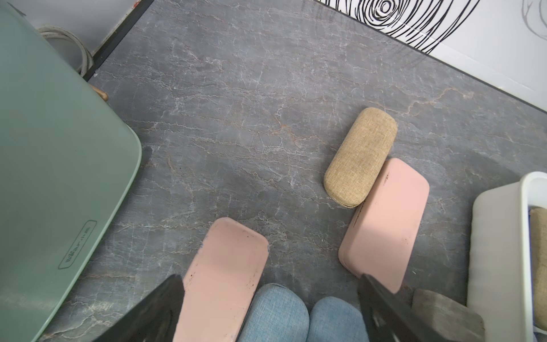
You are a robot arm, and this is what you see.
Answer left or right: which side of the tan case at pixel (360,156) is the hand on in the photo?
Left.

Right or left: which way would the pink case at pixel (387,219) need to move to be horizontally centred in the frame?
Left.

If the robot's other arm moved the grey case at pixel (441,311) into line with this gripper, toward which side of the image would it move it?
Left.

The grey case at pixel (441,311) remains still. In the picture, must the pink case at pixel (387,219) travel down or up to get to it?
Down.

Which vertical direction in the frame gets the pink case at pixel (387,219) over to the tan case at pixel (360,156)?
Up.

